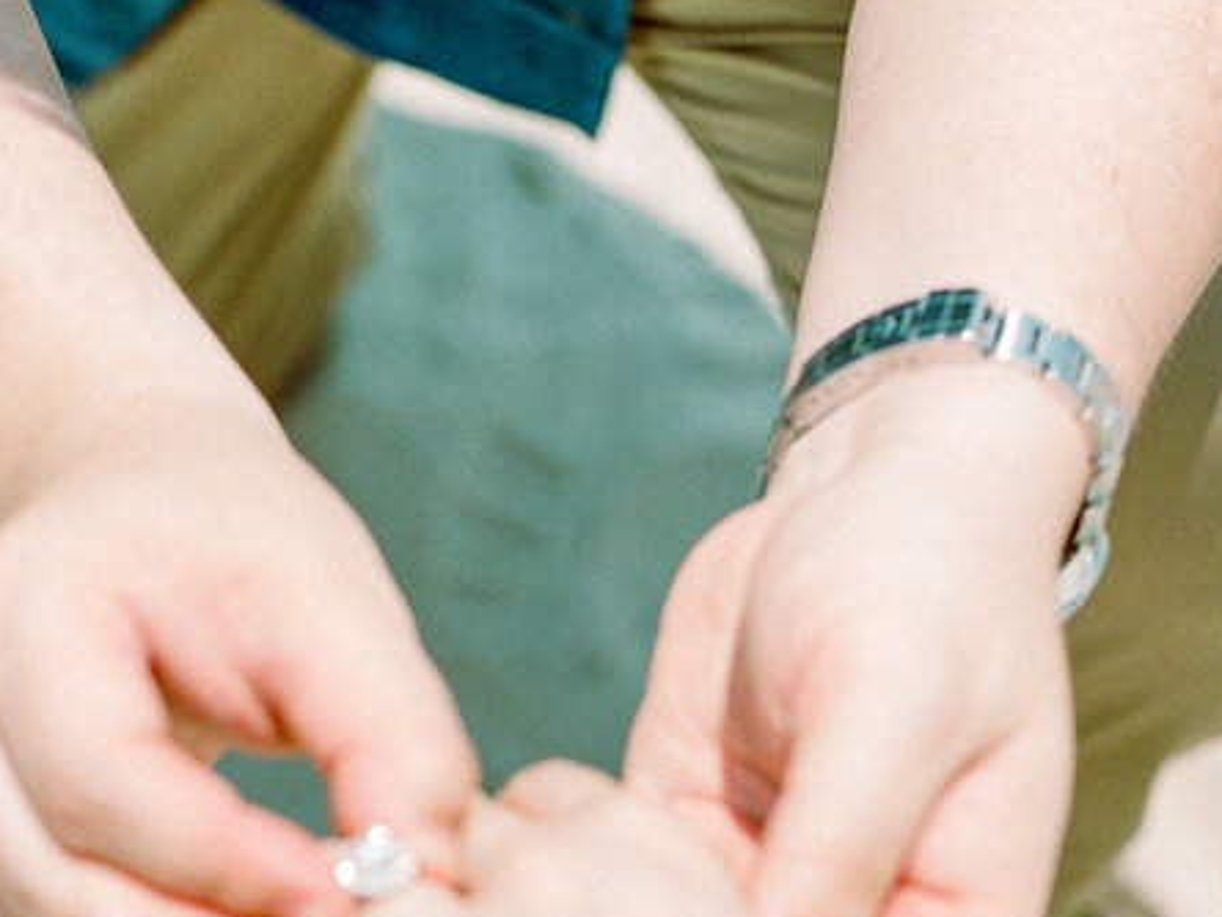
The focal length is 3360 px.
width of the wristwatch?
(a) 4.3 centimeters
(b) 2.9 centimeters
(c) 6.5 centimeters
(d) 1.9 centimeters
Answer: c
